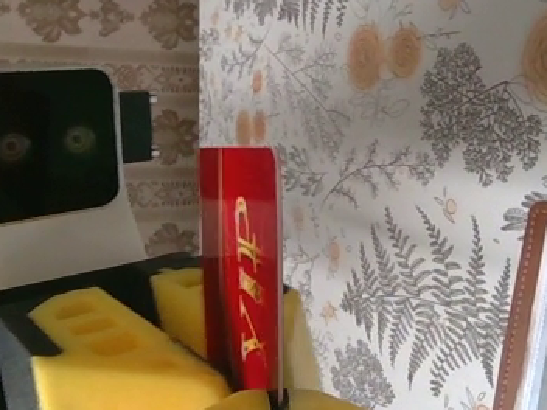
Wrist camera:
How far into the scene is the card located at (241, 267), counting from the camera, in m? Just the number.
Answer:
0.094
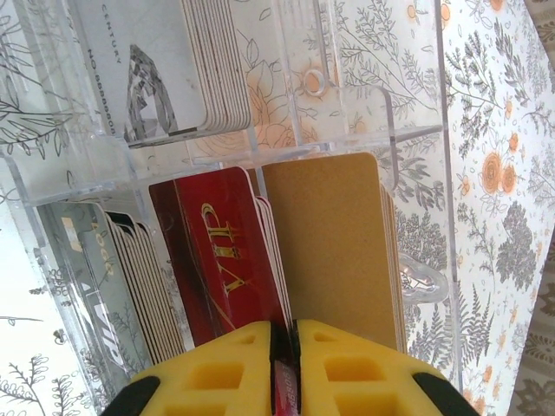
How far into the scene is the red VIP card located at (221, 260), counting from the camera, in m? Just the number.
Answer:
0.095
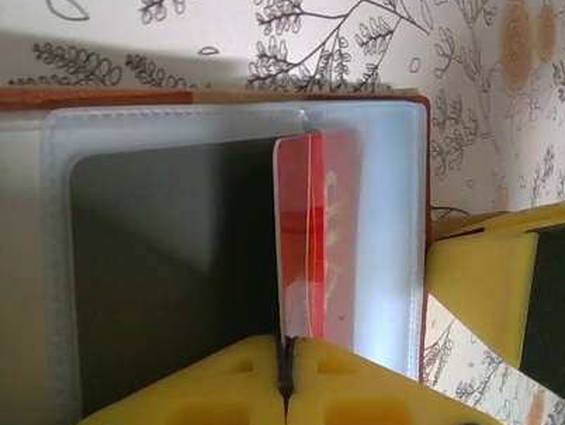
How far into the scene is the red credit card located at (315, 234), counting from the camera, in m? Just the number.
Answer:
0.109
